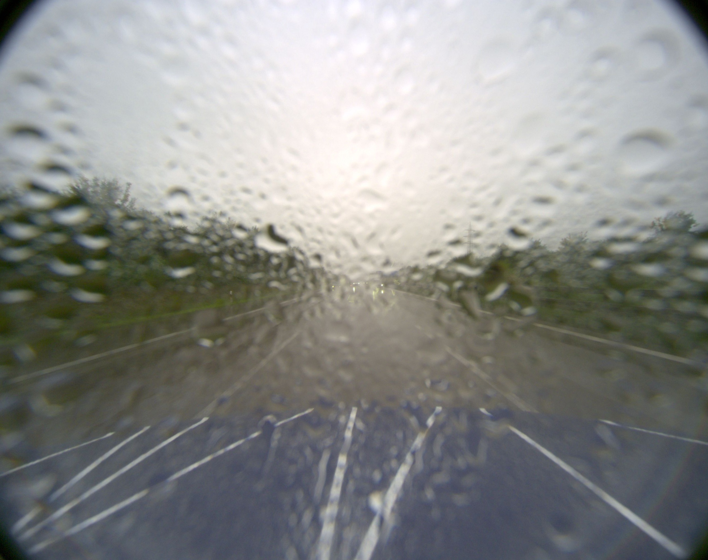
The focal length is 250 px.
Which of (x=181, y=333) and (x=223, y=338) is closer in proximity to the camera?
(x=223, y=338)

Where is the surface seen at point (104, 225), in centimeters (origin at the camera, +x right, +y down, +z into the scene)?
(-1625, -367, 1608)

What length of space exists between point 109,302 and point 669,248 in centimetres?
4978

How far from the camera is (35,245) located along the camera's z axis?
11436 millimetres

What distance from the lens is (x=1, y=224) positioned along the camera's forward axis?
31.9 ft

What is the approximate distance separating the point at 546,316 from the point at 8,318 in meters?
19.6

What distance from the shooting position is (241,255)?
4075 cm

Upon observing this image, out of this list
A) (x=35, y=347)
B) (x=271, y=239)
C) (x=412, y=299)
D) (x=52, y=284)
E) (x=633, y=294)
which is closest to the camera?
(x=633, y=294)

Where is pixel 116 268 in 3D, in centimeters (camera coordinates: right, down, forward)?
(-1515, -93, 1578)

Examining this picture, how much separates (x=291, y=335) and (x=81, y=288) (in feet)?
44.2

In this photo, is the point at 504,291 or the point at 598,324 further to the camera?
the point at 504,291

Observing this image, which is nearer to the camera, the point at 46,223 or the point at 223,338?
the point at 223,338

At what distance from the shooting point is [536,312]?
29.9 feet

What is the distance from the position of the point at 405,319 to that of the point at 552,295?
5627 millimetres

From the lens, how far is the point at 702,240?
2527cm

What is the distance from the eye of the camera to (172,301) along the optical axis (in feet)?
56.9

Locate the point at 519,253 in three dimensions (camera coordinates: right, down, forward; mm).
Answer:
(32238, -5712, 48697)

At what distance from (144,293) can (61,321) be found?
577 centimetres

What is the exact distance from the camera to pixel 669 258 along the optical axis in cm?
2754

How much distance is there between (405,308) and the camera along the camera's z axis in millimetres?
13360

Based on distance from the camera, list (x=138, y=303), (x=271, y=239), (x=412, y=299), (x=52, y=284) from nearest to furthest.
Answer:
(x=52, y=284) < (x=138, y=303) < (x=412, y=299) < (x=271, y=239)

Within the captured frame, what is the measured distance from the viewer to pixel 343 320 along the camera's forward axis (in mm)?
10154

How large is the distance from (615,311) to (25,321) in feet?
65.0
